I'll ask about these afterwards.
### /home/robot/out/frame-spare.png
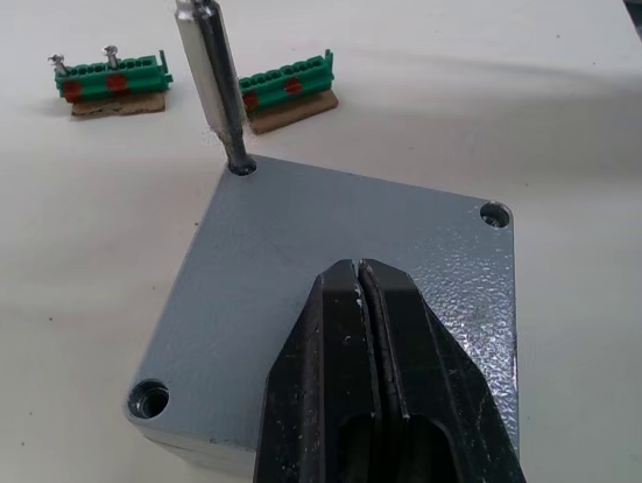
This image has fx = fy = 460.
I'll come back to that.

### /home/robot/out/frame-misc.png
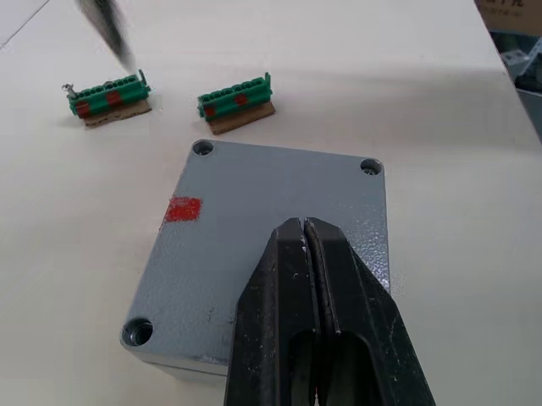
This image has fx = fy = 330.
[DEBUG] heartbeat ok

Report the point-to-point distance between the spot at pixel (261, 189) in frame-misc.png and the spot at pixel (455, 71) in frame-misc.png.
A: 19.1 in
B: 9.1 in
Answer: B
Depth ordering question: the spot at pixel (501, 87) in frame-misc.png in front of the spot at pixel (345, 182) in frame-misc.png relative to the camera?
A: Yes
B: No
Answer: B
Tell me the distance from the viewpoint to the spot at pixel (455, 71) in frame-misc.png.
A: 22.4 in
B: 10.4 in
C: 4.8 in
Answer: B
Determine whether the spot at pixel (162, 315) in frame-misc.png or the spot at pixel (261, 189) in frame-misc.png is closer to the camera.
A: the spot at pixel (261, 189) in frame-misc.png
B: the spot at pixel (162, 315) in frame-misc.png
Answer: B
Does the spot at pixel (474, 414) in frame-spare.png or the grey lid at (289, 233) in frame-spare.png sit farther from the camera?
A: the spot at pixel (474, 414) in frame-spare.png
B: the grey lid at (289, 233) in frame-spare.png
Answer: B
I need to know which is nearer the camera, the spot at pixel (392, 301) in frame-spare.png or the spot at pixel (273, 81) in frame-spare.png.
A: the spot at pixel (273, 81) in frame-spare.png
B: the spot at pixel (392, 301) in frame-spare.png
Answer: B
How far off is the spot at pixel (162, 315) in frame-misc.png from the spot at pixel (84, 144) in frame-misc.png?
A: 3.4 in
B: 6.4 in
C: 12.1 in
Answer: B
